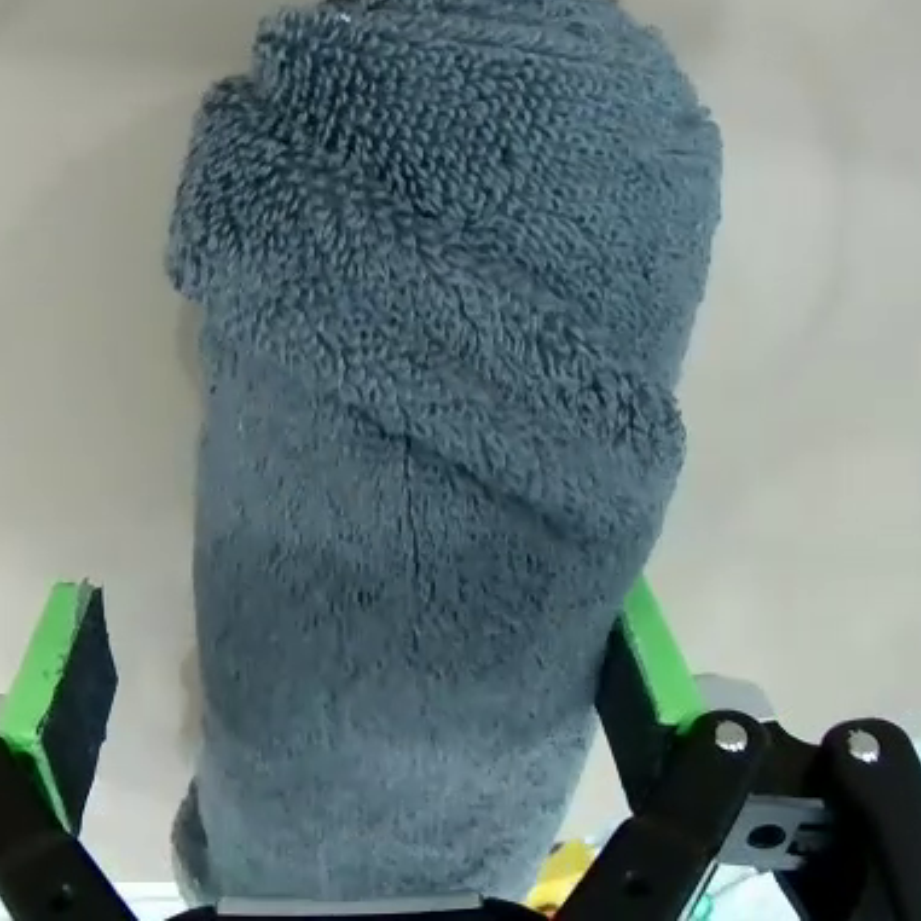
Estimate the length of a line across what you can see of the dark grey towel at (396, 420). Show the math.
Actual span ≈ 6.6 cm
Endpoints: (203, 416), (684, 426)
Apparent span = √((684 - 203)² + (426 - 416)²) = 481 px
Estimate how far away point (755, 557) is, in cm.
21.8
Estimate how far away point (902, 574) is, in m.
0.240
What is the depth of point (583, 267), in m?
0.105
